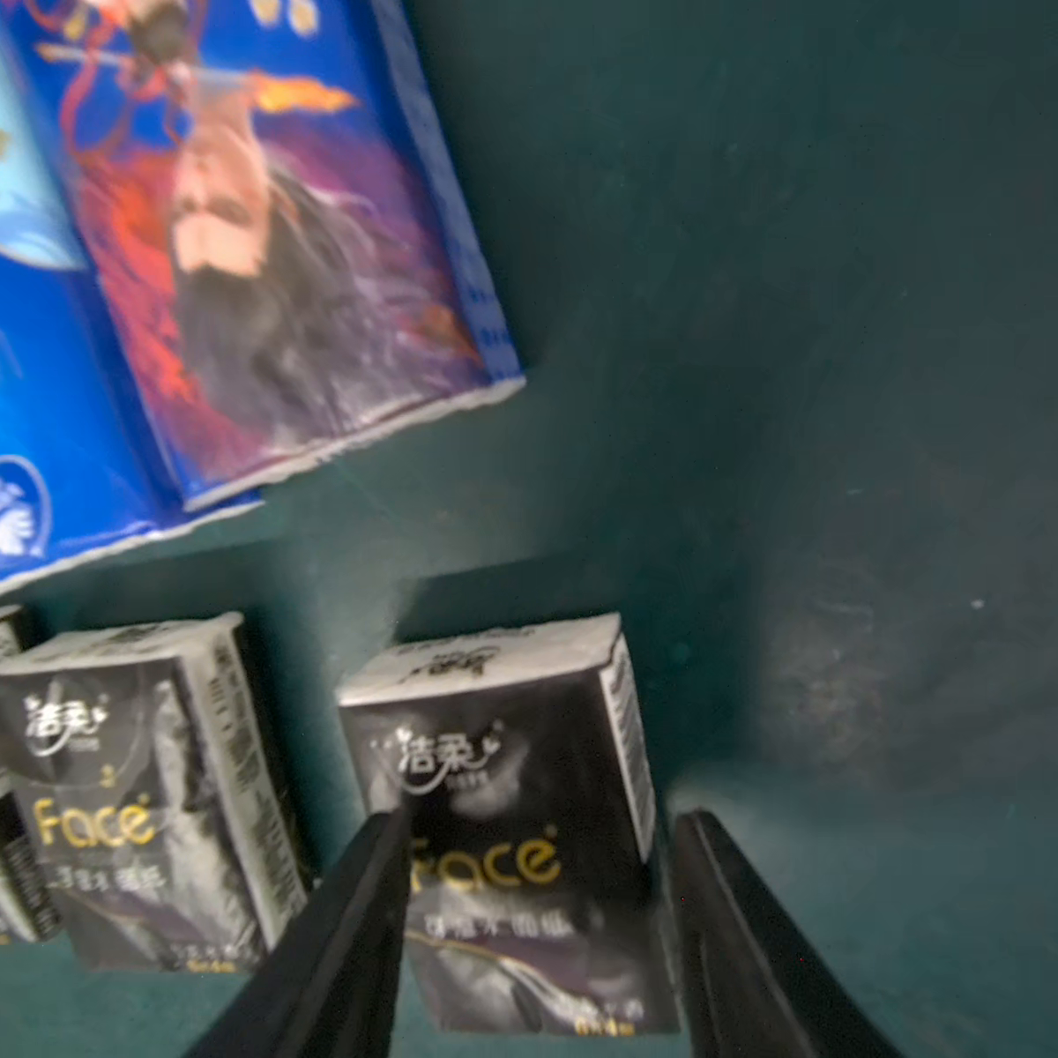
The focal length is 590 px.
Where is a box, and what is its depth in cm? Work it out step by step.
Position in the image: (122, 729)
Edges: (29, 832), (271, 772)
Span in the image = sqrt((271 - 29)^2 + (832 - 772)^2) = 249 px
Physical span ≈ 4.7 cm
Depth = focal length * physical span / span in the image = 590 * 4.7 / 249 = 11.1 cm
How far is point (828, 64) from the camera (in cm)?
8.8
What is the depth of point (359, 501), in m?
0.114
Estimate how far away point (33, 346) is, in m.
0.089
